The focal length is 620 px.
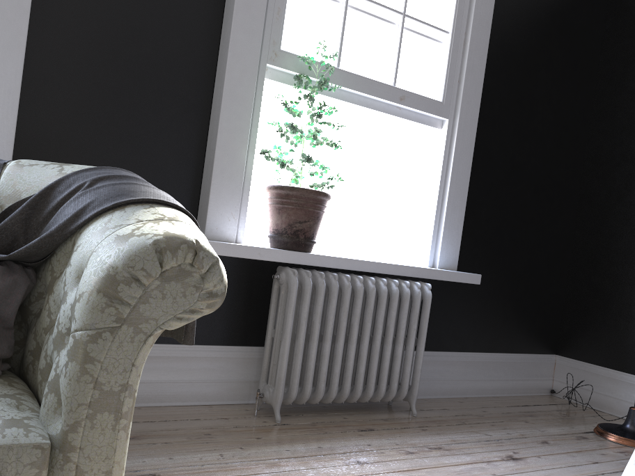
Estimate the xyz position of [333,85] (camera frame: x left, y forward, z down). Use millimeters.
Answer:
(-96, 3637, -891)

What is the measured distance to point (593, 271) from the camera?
487 centimetres

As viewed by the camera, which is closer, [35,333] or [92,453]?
[92,453]

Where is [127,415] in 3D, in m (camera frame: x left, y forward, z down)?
(0.47, 1.52, 0.44)

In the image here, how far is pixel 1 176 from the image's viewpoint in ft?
7.10

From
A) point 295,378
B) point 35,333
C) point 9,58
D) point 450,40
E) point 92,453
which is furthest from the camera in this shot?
point 450,40

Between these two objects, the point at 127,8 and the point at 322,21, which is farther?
the point at 322,21

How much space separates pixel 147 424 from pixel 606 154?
400 centimetres

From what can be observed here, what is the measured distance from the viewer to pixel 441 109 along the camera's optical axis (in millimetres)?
4070

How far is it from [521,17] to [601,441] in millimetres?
2991

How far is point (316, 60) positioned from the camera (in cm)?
358

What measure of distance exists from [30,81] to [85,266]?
5.37 feet

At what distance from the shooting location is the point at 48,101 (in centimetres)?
292

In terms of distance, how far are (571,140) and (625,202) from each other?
2.11ft

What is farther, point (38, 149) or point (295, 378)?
point (295, 378)

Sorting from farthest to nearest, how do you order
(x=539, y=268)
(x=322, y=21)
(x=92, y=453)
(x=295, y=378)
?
(x=539, y=268) → (x=322, y=21) → (x=295, y=378) → (x=92, y=453)

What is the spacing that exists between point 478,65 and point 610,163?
1.52m

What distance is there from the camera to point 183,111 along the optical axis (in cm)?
327

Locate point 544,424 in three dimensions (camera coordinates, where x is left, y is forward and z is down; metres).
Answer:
(-1.47, 3.96, 1.21)

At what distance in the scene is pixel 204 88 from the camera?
10.9 feet

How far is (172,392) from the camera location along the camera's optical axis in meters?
3.28

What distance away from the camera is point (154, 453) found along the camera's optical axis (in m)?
2.57

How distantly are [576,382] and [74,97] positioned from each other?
4.14m
